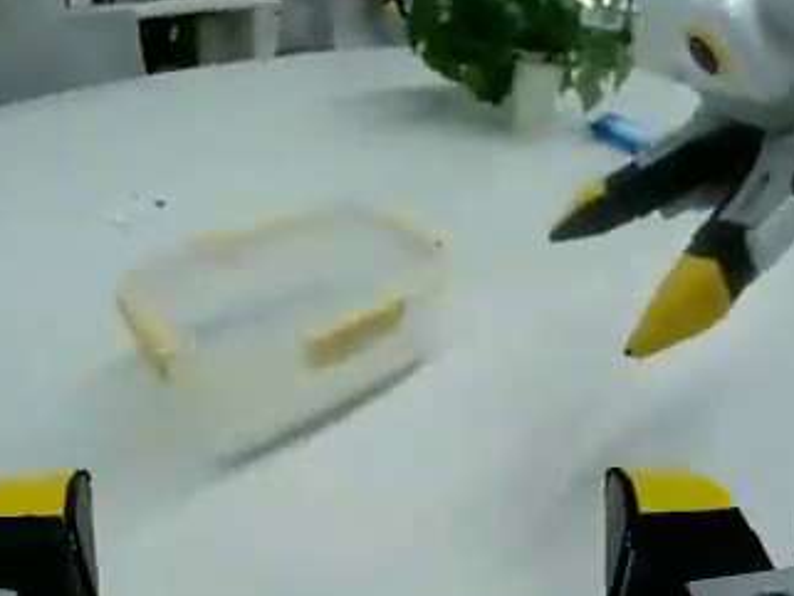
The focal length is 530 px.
**is the food container at x=280, y=359 thinner than 30 cm across
Options: No | Yes**
Yes

**If I'm looking through this camera, how far away is the food container at x=280, y=359?
Options: 24 cm | 49 cm**
24 cm

**The green leafy plant at x=490, y=8 — depth?
Options: 38 cm | 123 cm | 223 cm | 68 cm**
68 cm

